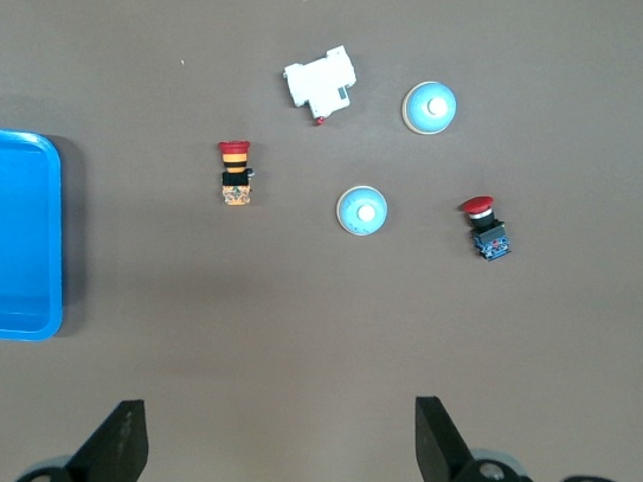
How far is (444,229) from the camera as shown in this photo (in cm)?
61.1

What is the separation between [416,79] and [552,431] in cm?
54.1

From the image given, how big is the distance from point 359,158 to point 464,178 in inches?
5.54

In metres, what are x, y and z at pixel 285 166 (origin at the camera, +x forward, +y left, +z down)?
(0.584, 0.046, -0.095)

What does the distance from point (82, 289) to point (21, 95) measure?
25.3 centimetres

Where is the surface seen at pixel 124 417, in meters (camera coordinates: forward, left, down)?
(0.133, 0.058, 0.052)

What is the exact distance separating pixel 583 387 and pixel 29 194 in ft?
2.636

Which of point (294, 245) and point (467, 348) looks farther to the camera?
point (467, 348)

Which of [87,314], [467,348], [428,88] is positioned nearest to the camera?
[428,88]

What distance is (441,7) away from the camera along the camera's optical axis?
1.829ft

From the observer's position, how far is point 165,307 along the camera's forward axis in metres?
0.609

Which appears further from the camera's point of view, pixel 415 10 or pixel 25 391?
pixel 25 391

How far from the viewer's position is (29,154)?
55.9 centimetres

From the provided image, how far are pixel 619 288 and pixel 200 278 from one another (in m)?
0.575

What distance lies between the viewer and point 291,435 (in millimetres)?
656

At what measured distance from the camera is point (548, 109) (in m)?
0.588

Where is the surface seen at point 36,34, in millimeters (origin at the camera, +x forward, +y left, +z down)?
(536, 343, -247)

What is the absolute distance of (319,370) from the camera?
639mm

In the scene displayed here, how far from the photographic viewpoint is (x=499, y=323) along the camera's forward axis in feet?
2.103

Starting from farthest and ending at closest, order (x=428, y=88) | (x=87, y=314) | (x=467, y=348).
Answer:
(x=467, y=348) → (x=87, y=314) → (x=428, y=88)

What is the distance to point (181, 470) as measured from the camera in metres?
0.657

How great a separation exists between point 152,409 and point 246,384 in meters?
0.139

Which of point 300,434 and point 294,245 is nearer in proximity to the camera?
point 294,245
